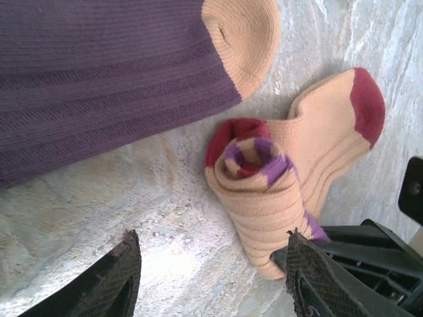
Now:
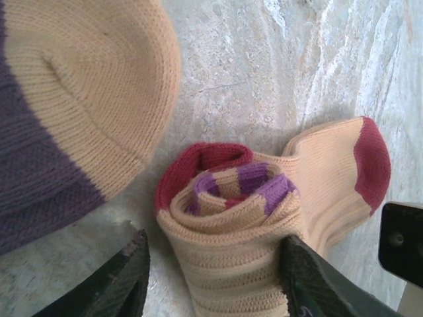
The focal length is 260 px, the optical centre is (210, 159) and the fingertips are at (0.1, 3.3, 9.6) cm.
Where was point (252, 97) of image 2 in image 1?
[304, 61]
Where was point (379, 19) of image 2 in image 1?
[399, 8]
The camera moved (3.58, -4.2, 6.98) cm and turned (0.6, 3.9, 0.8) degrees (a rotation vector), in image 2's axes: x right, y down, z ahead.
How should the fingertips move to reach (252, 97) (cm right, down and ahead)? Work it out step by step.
In image 1: (304, 61)
Lens distortion: small
Without the rotation = (304, 61) rotated by (-0.6, -3.9, -0.8) degrees = (283, 65)
Disparity in y = 65 - 97 = -32 px
Pixels from centre = 65 - 159 = -94 px
Depth = (focal length * move down - pixels from centre * move ahead) / disparity = (260 * (-4.2) - (-94) * 6.98) / (-32) = (-1092 - (-656.12)) / (-32) = -435.88 / (-32) = 13.6 cm
Right of the camera = (x - centre x) * depth / focal length = (252 - 210) * 13.6 / 260 = 2.2 cm
Down from the camera = (y - centre y) * depth / focal length = (97 - 159) * 13.6 / 260 = -3.2 cm
Offset = (right, down, depth) - fingertips = (2.2, -3.2, 13.6) - (0.1, 3.3, 9.6) = (2.1, -6.5, 4.0) cm
Between the fingers? no
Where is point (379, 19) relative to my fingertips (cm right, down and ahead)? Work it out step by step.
In image 1: (399, 8)
Lens distortion: small
Without the rotation = (399, 8) rotated by (-0.6, -3.9, -0.8) degrees = (370, 16)
Disparity in x = 370 - 379 = -9 px, too small to triangulate
Depth: about 23.3 cm
Right of the camera: about 15.3 cm
Down from the camera: about -12.8 cm
Offset = (right, down, depth) - fingertips = (15.3, -12.8, 23.3) - (0.1, 3.3, 9.6) = (15.2, -16.1, 13.7) cm
Between the fingers? no
